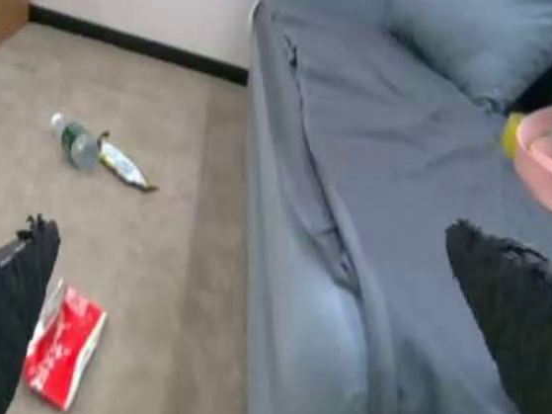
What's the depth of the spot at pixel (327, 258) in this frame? 43 centimetres
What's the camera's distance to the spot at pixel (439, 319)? 39 centimetres
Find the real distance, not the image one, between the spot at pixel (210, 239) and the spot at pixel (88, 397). 43 centimetres
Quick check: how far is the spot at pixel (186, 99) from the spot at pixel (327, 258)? 123 centimetres
